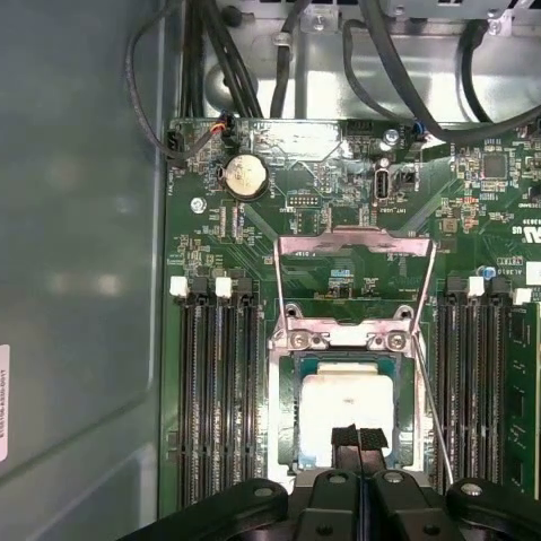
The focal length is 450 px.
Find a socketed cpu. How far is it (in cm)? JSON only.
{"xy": [339, 396], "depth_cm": 21.3}
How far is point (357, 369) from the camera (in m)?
0.214
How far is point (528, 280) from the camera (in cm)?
22.3
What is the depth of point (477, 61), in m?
0.240
